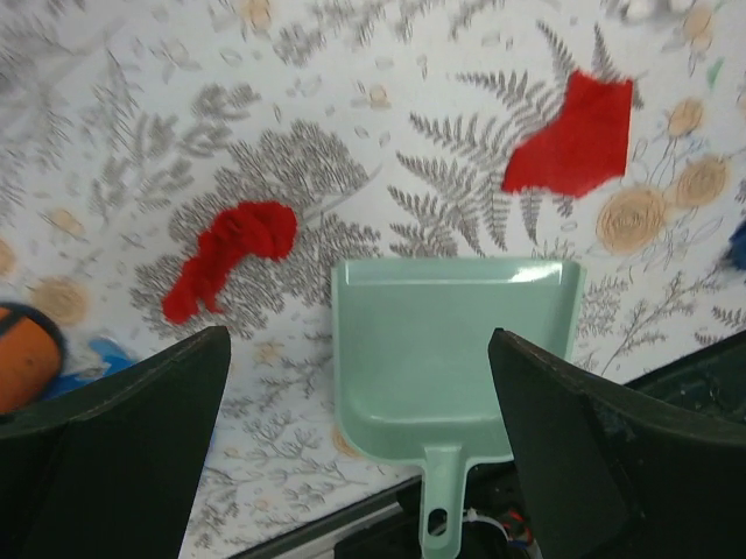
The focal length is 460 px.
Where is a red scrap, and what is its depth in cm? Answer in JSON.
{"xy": [260, 230], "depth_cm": 22.0}
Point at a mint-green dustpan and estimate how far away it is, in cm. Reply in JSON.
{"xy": [415, 320], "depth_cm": 27.7}
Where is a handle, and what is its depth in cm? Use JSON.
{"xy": [444, 483], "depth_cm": 29.6}
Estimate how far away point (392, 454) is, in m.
0.285
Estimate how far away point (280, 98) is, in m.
0.219
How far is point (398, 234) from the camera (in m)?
0.253
